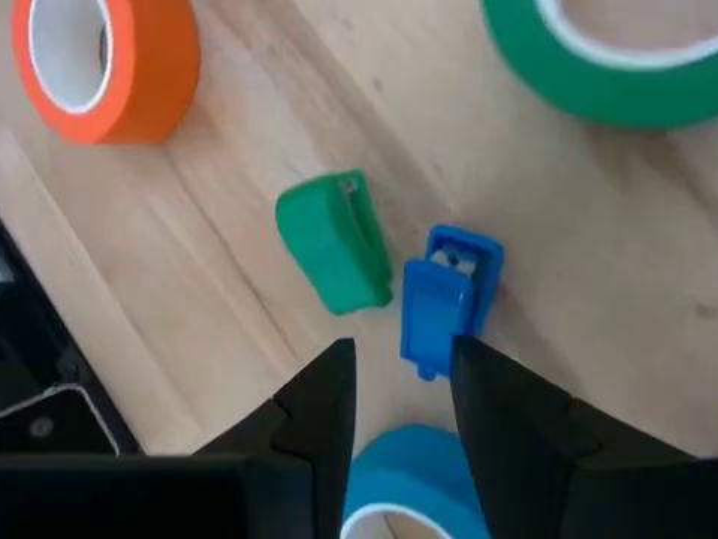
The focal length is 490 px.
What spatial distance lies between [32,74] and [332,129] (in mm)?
108

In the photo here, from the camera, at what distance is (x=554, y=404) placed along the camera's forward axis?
2.81 inches

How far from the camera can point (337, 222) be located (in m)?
0.124

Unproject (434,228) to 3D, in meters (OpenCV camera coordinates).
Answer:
(0.019, -0.010, 0.121)

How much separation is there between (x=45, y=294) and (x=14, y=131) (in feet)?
0.254

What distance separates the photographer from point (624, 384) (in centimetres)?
11.7

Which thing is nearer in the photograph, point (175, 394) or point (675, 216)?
point (675, 216)

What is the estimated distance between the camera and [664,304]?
110 mm

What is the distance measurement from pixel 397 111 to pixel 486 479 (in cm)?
9.2

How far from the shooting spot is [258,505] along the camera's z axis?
0.037 m

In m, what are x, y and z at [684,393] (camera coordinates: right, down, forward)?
(0.075, 0.029, 0.111)

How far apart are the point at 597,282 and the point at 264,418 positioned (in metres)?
0.087

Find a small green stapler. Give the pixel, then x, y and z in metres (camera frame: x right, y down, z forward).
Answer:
(335,262), at (-0.006, -0.002, 0.128)

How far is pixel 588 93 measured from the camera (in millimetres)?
88

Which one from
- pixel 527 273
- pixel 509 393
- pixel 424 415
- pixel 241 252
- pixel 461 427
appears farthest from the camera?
pixel 241 252

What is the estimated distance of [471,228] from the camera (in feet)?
0.416

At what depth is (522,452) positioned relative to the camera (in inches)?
2.74

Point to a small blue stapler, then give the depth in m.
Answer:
(446, 285), 0.112 m

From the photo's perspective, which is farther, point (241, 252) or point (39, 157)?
point (39, 157)
